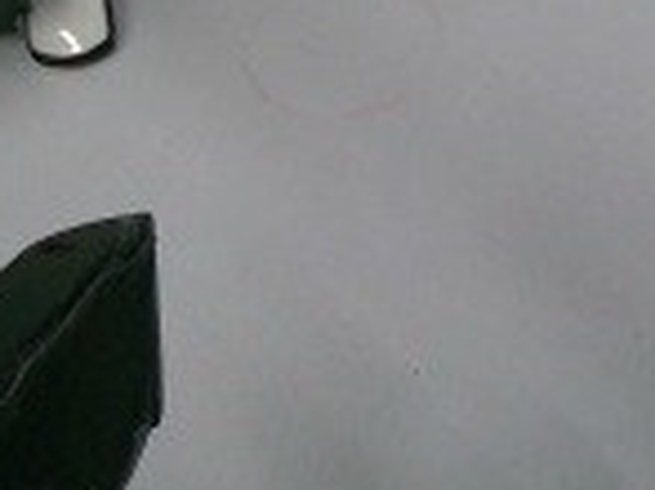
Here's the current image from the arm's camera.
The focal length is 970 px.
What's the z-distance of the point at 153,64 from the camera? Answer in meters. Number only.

0.195

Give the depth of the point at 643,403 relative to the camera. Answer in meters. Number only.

0.139

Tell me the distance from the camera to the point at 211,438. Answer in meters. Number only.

0.149

